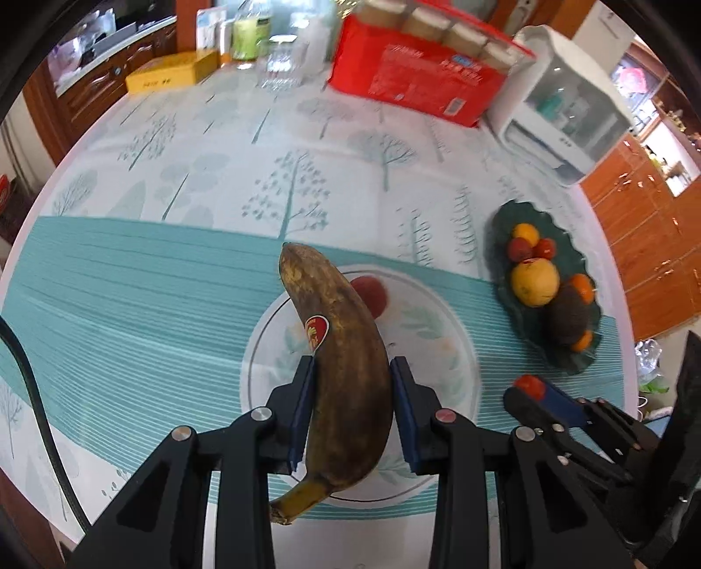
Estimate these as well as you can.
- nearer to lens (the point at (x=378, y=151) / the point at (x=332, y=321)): the point at (x=332, y=321)
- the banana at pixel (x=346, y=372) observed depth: 11 centimetres
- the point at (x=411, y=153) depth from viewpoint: 32 centimetres
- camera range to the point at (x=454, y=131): 39 centimetres
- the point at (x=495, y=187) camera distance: 34 centimetres
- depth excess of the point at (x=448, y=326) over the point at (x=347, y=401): 13 centimetres
